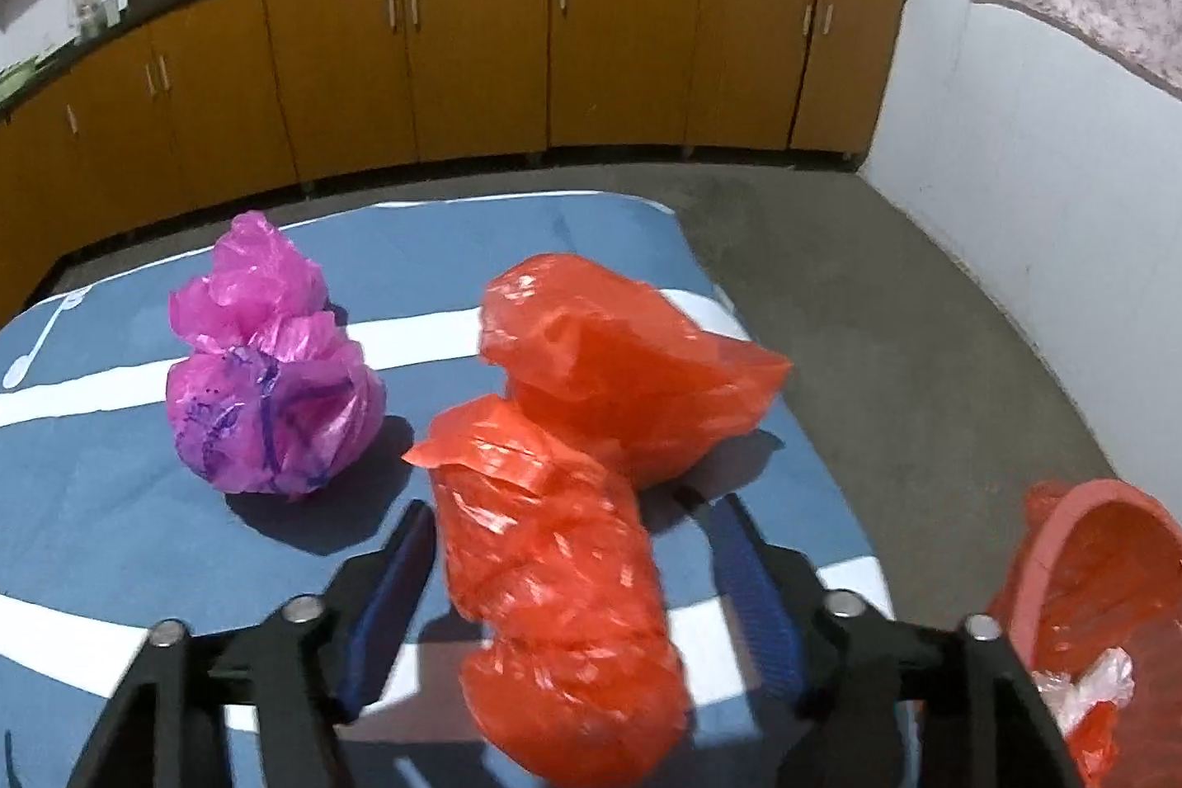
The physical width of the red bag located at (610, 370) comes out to 4.0cm.
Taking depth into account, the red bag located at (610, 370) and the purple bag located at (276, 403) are 8.5cm apart.
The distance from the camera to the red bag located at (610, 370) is 10.4cm.
